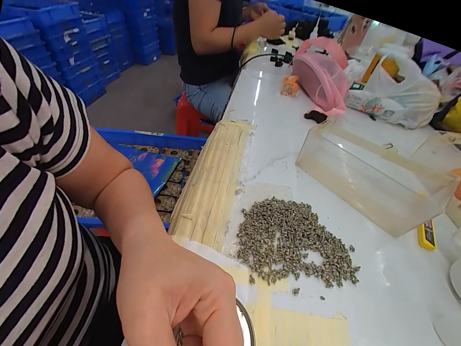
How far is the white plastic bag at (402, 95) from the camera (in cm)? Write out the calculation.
Edges: (370, 73), (431, 118)
Real size ≈ 17.8 cm
Size in the image = √((431 - 370)² + (118 - 73)²) = 76 px
Focal length ≈ 200 px
Distance from the camera = focal length × real size / size in the image = 200 × 17.8 / 76 = 46.8 cm
